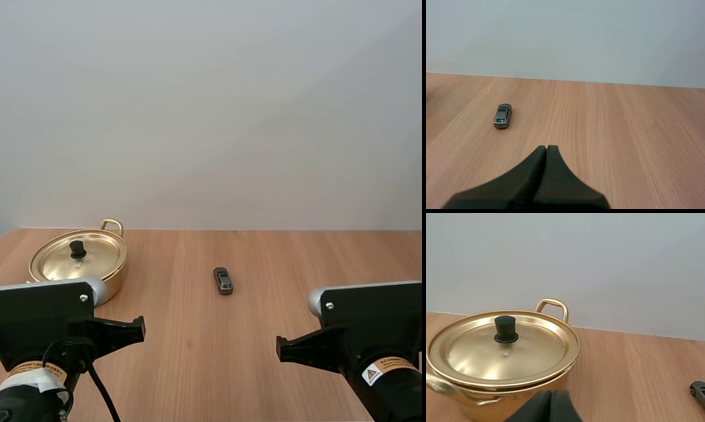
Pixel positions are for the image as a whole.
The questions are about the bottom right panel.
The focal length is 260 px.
how wide would u say the black knob at x=506, y=329 is
Reply in plain English.
Answer: It measures about 2.0 centimetres.
Tell me the actual length of the black knob at x=506, y=329. Reply in plain English.
Answer: It's 3.1 centimetres long.
